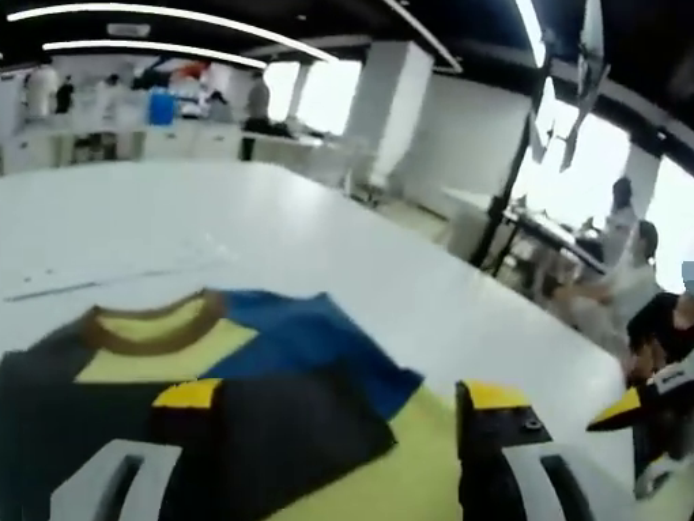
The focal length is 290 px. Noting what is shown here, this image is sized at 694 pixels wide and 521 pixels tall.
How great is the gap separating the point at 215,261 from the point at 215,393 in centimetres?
26.5

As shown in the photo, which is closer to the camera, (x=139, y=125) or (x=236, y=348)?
(x=236, y=348)

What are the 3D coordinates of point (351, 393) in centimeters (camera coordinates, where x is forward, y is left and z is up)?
(20.5, -0.4, -10.2)

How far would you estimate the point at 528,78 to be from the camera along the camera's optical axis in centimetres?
297.8

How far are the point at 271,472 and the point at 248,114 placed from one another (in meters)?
4.699

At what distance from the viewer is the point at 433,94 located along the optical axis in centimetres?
417.6

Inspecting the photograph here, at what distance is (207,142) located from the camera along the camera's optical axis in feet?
6.256

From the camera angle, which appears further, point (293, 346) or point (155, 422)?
point (293, 346)

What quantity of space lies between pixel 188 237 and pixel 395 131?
4.137 m

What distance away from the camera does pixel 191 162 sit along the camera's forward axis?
0.758 m

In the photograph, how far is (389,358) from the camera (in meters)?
0.239

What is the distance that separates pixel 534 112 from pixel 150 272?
92.6 cm

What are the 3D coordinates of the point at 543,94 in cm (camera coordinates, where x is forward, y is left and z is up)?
(59.7, -58.0, 48.6)

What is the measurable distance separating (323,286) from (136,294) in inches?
8.49

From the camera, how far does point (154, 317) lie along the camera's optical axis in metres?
0.209

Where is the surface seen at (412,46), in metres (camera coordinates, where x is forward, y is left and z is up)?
(3.289, -0.982, 3.099)

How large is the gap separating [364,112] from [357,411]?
4465mm

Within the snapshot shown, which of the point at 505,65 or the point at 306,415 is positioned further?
the point at 505,65

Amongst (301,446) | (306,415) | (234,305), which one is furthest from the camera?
(234,305)

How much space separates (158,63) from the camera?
3.868 meters

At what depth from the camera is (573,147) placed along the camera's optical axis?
3.735 ft

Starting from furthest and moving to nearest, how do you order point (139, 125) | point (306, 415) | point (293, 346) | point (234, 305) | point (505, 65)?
1. point (505, 65)
2. point (139, 125)
3. point (234, 305)
4. point (293, 346)
5. point (306, 415)

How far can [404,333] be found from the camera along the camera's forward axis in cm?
30.7
